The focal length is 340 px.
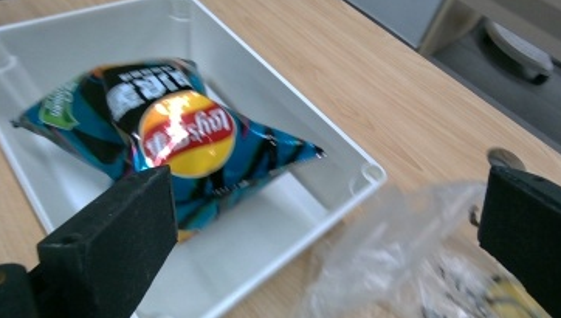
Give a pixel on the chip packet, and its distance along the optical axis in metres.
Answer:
(172, 135), 0.203 metres

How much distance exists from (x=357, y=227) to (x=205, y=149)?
0.367 feet

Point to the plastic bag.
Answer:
(405, 281)

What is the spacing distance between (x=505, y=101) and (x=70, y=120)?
1706 millimetres

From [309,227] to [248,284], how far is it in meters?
0.12

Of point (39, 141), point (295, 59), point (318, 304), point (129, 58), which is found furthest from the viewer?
point (295, 59)

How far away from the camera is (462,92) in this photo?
46.6cm

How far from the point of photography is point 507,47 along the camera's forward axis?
5.271 ft

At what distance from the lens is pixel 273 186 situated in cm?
33.1

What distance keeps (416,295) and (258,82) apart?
0.775ft

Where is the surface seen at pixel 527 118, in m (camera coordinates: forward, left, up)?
(1.417, -1.091, 0.178)

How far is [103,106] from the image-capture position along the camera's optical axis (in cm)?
24.1

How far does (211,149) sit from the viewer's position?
214 millimetres

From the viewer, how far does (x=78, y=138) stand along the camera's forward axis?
0.26m

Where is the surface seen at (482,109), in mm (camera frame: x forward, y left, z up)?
(449, -280, 69)

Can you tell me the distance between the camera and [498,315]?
0.895 feet

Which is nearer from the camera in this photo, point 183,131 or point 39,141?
point 183,131

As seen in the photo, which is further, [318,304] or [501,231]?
[318,304]

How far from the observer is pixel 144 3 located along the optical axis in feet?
1.13
